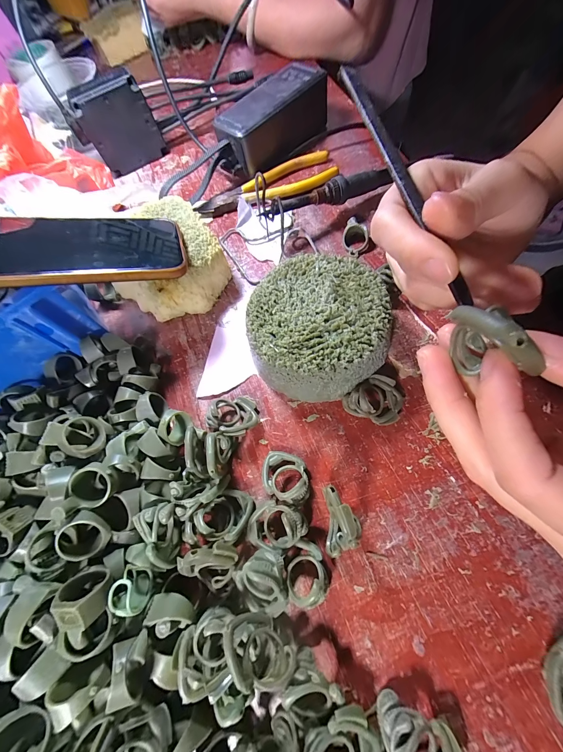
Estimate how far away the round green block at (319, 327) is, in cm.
21.3
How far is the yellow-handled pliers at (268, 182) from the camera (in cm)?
30.9
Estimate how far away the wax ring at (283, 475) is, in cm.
18.5
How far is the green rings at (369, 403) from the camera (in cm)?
19.9
